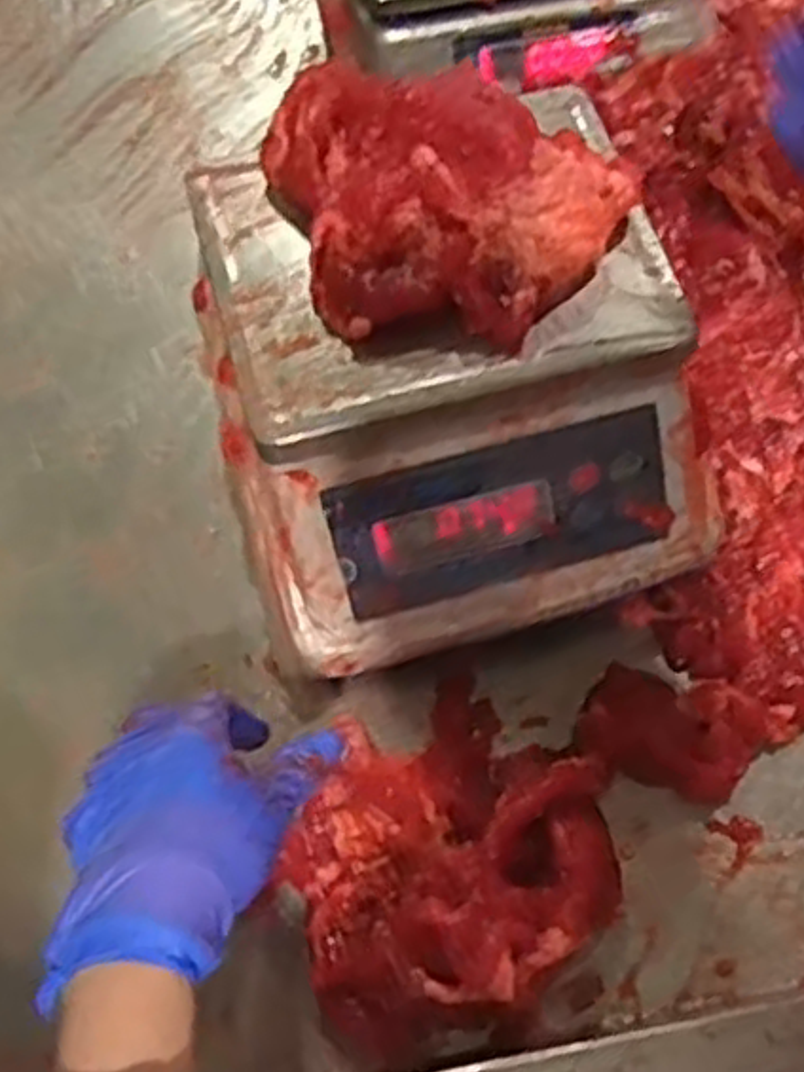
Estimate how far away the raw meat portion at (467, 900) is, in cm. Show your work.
Endpoints: (450, 679), (450, 1048)
Actual size ≈ 17.4 cm
Size in pixels = 1048 − 679 = 369 px
Focal length ≈ 1160 px
Distance = focal length × actual size / size in pixels = 1160 × 17.4 / 369 = 54.7 cm
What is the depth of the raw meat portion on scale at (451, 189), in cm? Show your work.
Endpoints: (269, 196), (640, 196)
Actual size ≈ 16.7 cm
Size in pixels = 640 − 269 = 371 px
Distance = focal length × actual size / size in pixels = 1160 × 16.7 / 371 = 52.2 cm
